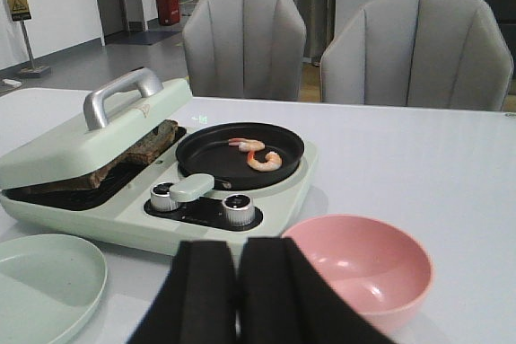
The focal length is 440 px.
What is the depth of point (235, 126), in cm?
63.4
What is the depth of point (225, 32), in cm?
180.7
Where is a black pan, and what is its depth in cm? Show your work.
Location: (204, 153)
Endpoints: (176, 156), (301, 156)
Apparent size = 301 - 176 = 125 px
Actual size ≈ 15.6 cm
Depth = focal length * actual size / apparent size = 440 * 15.6 / 125 = 54.9 cm
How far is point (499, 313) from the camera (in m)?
0.40
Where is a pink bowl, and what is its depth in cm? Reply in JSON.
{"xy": [373, 264], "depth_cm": 43.6}
